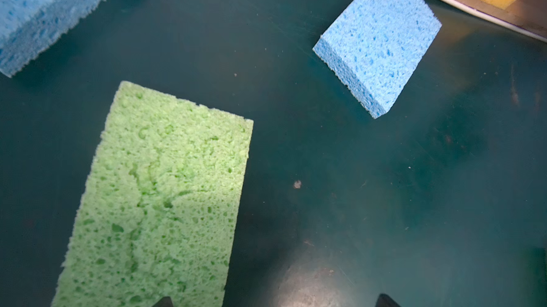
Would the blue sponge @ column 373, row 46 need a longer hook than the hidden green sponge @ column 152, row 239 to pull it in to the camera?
Yes.
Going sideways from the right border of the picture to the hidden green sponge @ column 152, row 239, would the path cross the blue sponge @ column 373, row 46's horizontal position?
Yes.
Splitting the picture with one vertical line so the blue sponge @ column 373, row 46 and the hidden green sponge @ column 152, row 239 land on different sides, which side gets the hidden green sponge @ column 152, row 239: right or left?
Left.
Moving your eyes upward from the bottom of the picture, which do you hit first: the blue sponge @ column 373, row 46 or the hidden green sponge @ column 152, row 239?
The hidden green sponge.
